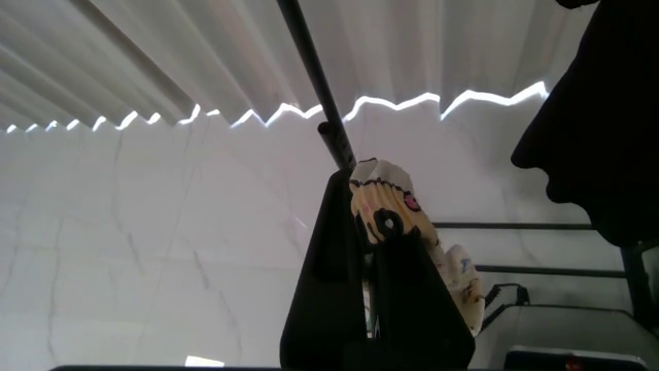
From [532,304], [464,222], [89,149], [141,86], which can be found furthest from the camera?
[89,149]

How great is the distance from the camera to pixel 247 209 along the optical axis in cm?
140.4

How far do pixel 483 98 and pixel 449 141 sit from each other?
21.9 centimetres

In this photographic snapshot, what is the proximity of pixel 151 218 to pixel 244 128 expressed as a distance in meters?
0.590

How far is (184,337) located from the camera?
127.9 centimetres

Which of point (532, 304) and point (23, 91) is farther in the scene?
point (23, 91)

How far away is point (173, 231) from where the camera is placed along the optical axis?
1464mm

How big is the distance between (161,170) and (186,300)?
0.643 m

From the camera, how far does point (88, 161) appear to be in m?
1.757

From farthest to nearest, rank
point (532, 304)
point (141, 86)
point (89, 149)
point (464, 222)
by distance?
1. point (89, 149)
2. point (141, 86)
3. point (464, 222)
4. point (532, 304)

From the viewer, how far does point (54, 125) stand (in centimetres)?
192.0

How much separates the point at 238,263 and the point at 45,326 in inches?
37.60

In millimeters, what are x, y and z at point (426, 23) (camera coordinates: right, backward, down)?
(309, -1038, -506)

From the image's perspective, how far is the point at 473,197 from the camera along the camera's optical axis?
1174 mm

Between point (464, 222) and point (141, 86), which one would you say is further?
point (141, 86)

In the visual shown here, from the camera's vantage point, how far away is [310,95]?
1.393 metres

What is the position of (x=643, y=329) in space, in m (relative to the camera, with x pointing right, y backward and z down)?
(0.809, -0.854, 0.368)

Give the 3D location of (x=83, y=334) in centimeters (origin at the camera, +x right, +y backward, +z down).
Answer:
(-102.8, -140.1, 62.8)

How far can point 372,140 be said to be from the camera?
4.462ft

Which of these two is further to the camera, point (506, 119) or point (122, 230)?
point (122, 230)

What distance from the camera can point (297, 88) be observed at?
1372mm

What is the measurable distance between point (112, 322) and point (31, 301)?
0.497 meters

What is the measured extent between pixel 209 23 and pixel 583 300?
1.452 m
